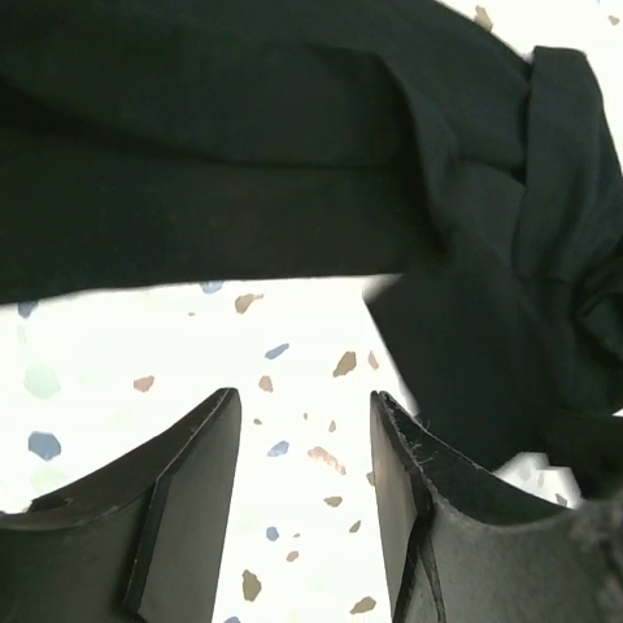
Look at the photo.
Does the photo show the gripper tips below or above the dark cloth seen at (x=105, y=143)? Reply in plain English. The gripper tips appear below the dark cloth seen at (x=105, y=143) in the photo.
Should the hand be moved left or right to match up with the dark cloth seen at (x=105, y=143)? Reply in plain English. In the photo, the dark cloth seen at (x=105, y=143) is found to the left of the gripper.
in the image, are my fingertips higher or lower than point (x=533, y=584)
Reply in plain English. The fingertips are higher in the image.
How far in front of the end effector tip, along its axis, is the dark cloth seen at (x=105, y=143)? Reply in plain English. The forward distance from the fingertips along the tool axis to the dark cloth seen at (x=105, y=143) is 14.9 centimetres.
